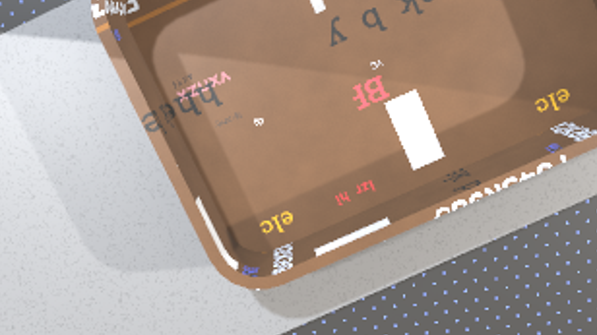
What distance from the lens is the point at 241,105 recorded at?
1.252ft

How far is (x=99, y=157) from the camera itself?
0.39 meters

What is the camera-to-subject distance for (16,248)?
400mm

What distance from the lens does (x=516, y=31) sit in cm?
37.6

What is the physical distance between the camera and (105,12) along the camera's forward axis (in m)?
0.33

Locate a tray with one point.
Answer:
(386, 33)

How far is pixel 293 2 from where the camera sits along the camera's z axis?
1.215 feet

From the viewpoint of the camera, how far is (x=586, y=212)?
15.91 inches

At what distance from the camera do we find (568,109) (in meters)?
0.39

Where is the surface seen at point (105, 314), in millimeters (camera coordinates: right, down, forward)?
(-118, 90, 409)
